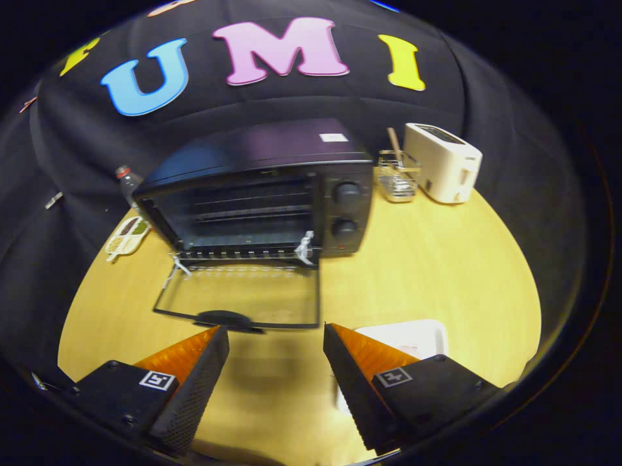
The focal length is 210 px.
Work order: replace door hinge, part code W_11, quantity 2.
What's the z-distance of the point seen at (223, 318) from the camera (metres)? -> 0.269 meters
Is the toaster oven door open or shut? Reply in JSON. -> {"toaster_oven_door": "open"}
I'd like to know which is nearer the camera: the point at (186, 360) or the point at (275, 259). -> the point at (186, 360)
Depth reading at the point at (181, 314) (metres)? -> 0.268 meters
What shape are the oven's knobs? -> Round
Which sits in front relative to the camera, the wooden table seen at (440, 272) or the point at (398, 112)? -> the wooden table seen at (440, 272)
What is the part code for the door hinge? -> W_11
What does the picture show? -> A robot gripper's view of a black toaster oven and other items on a light wooden table, with colorful letters on a black cloth behind.
